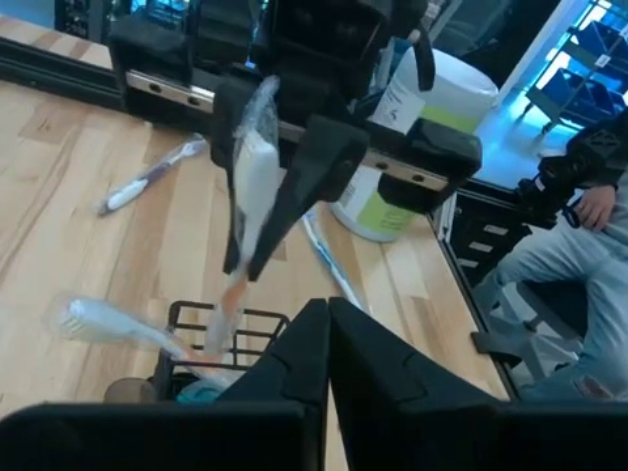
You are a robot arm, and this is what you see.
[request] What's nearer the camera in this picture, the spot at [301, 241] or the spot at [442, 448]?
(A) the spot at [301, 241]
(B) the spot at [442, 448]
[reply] (B)
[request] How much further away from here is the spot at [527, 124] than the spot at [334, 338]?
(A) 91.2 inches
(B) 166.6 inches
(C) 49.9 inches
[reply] (B)
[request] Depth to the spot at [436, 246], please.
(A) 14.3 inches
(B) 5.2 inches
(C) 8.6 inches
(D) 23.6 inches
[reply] (D)
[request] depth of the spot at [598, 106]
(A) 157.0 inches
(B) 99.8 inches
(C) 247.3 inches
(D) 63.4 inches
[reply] (A)
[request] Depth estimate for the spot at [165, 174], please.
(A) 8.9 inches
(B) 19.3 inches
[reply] (B)
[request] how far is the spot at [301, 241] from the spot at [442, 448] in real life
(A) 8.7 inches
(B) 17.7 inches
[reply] (B)
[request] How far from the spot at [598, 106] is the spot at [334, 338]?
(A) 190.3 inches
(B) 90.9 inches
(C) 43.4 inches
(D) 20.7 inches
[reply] (A)
